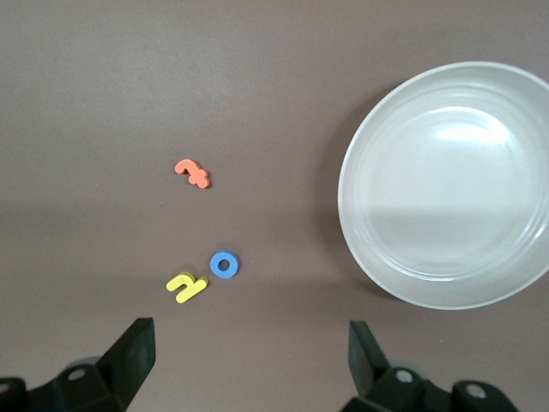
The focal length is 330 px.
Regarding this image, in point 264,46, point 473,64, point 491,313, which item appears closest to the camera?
point 473,64

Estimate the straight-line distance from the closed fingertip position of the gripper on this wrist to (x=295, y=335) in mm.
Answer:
170

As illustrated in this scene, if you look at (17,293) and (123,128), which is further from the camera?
(17,293)

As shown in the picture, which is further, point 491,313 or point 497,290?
point 491,313

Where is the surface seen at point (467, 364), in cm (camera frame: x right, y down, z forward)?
(18.5, 15.2, 31.7)

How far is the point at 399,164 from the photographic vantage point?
280 millimetres

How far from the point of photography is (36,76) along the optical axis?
0.933ft

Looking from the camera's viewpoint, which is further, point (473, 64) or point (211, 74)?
point (211, 74)

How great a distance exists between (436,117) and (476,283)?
0.150m

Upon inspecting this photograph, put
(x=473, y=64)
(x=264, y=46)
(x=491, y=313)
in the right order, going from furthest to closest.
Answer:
1. (x=491, y=313)
2. (x=264, y=46)
3. (x=473, y=64)

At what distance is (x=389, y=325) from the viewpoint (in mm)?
313

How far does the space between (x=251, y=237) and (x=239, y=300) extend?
6.4 cm

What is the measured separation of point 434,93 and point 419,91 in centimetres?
1.5

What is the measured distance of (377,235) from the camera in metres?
0.292

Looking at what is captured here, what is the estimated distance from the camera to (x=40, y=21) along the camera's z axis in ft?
0.907

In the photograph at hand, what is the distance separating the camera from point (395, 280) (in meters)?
0.290

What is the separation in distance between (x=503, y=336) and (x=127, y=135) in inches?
15.44

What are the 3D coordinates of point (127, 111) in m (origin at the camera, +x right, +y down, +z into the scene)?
(-0.130, -0.084, 0.287)

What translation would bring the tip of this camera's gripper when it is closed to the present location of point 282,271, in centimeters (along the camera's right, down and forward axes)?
(1.6, 0.0, 14.4)

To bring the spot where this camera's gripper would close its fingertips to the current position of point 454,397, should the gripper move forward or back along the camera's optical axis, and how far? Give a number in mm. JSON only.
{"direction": "back", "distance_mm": 67}

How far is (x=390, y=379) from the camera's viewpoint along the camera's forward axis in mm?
103

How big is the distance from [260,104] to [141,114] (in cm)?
10.4

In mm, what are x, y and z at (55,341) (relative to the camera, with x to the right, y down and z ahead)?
(-222, 134, 330)

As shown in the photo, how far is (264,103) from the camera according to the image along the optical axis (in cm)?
28.1

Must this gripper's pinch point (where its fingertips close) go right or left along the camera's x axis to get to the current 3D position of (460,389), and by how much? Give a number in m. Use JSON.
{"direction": "right", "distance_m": 0.065}

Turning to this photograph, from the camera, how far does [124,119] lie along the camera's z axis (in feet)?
0.946

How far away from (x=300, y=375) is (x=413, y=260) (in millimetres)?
157
